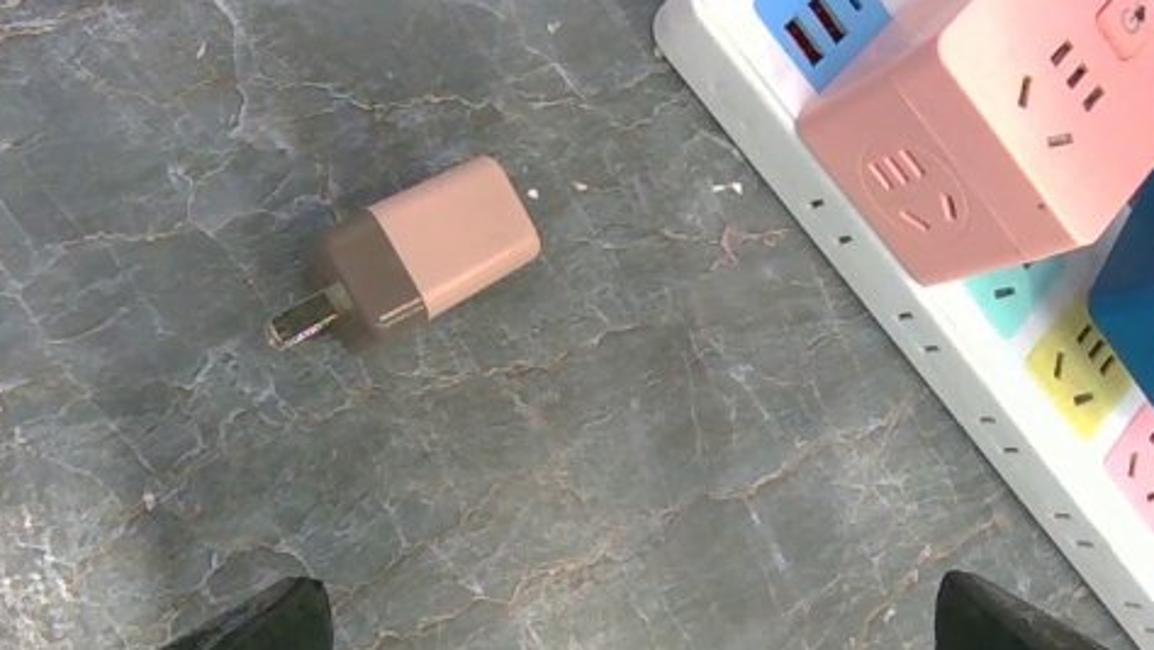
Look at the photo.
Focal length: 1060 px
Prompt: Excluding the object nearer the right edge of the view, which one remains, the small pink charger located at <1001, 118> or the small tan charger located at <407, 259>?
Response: The small tan charger.

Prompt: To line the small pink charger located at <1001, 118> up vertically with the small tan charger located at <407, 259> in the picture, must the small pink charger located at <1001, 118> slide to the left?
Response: Yes.

